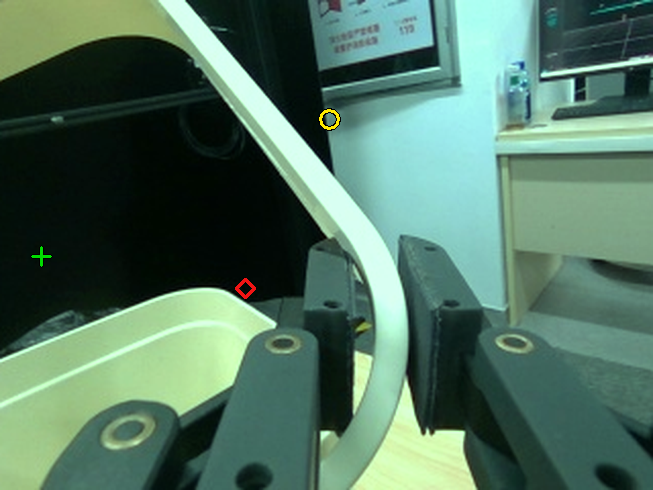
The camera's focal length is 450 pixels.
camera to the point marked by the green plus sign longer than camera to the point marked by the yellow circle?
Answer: No.
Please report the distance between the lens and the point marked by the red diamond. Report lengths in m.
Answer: About 1.84m.
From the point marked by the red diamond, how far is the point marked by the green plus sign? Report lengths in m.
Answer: About 0.76m.
